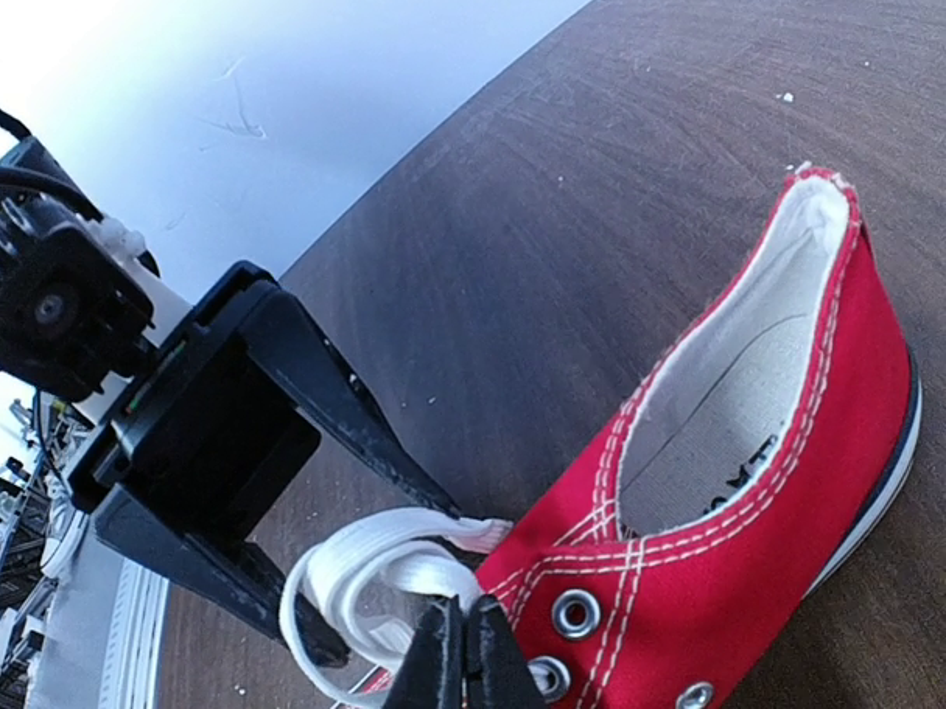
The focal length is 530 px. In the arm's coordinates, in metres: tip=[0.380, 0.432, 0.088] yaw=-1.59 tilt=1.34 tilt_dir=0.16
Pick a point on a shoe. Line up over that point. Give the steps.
Shoe: at (663, 538)
Going straight down, the gripper lands at: (612, 666)
Gap right in the picture: about 0.040 m
Gap up in the picture: about 0.006 m
Picture right, in the arm's axes = (cos(yaw), sin(yaw)) = (cos(-1.59), sin(-1.59)) = (-0.019, -1.000)
Picture up, in the arm's axes = (-sin(yaw), cos(yaw)) = (1.000, -0.019)
Move = gap right * picture right + gap up * picture up = 0.040 * (-0.019, -1.000) + 0.006 * (1.000, -0.019) = (0.005, -0.040) m
Goal = tip + move = (0.380, 0.432) + (0.005, -0.040) = (0.385, 0.392) m
Distance to move = sqrt(0.005^2 + (-0.040)^2) = 0.040 m
Lined up before the move (within 0.02 m)? 0.040 >= 0.02, so no
